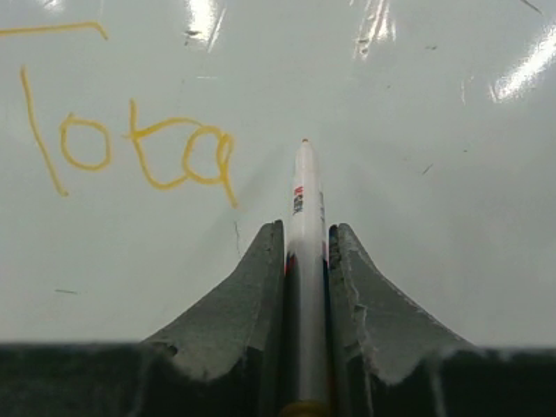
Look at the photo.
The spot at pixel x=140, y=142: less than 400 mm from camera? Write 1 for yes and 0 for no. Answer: 1
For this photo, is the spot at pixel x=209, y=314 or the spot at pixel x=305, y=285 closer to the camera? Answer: The spot at pixel x=209, y=314
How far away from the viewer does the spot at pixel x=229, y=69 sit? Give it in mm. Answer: Approx. 249 mm
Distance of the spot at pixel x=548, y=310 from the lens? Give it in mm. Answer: Approx. 251 mm
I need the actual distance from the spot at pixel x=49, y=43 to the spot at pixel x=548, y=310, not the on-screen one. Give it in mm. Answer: Approx. 242 mm
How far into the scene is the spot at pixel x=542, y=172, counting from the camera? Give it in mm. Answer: Approx. 232 mm
